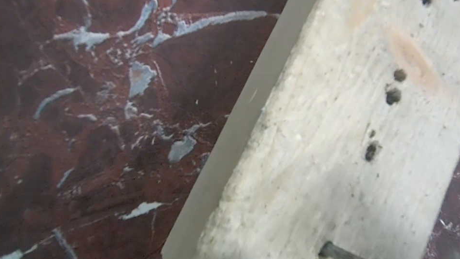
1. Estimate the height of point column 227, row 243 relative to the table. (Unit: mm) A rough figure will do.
40 mm
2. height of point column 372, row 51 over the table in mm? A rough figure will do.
40 mm
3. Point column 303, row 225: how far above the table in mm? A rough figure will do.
40 mm
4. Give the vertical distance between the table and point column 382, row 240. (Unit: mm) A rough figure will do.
40 mm
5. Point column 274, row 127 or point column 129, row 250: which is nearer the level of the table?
Point column 129, row 250
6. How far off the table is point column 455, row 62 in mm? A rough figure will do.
39 mm
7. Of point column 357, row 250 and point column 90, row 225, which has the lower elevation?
Point column 90, row 225
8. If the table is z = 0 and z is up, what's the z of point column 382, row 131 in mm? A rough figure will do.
40 mm
